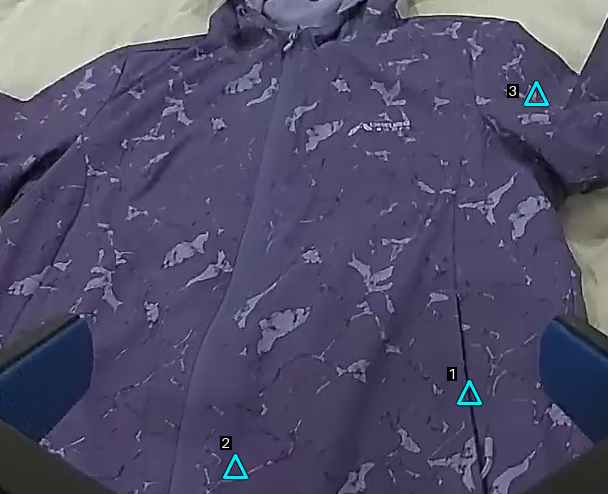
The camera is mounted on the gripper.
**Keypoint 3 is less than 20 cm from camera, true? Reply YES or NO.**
NO

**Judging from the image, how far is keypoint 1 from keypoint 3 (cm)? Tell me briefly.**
Measured in 3D, the distance from keypoint 1 to keypoint 3 is 27.6 cm.

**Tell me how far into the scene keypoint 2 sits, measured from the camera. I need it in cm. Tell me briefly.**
Keypoint 2 lies at roughly 36.7 cm from the camera.

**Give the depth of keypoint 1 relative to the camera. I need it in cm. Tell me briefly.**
From the viewpoint of this photo, keypoint 1 is 37.1 cm away.

